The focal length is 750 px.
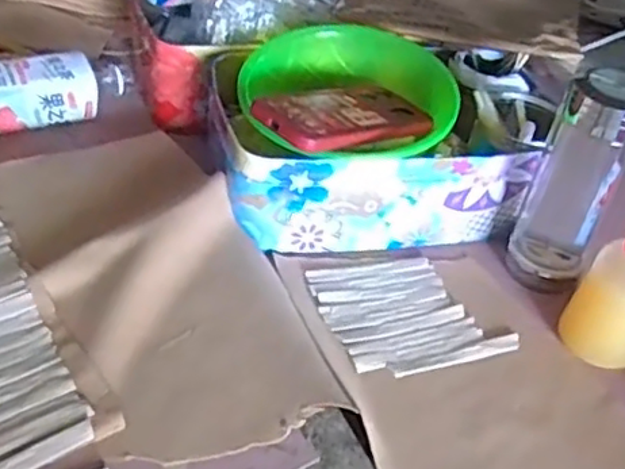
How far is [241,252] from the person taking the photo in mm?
620

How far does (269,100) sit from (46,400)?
0.965 ft

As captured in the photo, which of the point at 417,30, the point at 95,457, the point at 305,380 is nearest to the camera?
the point at 95,457

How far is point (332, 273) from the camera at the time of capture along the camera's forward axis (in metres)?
0.642

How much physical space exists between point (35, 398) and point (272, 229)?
0.791 ft

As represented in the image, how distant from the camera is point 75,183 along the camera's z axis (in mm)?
654

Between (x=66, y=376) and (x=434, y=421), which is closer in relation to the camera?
(x=66, y=376)

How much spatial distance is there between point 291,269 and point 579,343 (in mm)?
240

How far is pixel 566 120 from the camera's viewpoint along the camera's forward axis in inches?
23.02

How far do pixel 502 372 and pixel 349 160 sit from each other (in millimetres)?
207

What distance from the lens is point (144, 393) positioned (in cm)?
49.2

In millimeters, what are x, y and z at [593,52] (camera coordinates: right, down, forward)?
(284, -185, 758)

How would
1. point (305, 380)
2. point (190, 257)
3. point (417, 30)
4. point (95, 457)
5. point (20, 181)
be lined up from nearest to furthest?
point (95, 457) < point (305, 380) < point (190, 257) < point (20, 181) < point (417, 30)

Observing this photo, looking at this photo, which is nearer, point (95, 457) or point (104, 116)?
point (95, 457)

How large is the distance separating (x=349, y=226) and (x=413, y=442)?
20.4 cm

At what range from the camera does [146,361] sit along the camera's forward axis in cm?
51.0

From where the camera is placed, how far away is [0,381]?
1.596 feet

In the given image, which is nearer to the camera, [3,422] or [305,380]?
[3,422]

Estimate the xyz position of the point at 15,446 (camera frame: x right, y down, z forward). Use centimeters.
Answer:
(-17.8, 12.7, 45.1)

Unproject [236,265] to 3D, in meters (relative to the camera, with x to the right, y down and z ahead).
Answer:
(-0.061, 0.025, 0.604)

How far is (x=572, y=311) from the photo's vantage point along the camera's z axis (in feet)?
1.976

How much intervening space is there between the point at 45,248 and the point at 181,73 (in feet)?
0.802

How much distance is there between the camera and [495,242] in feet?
2.306
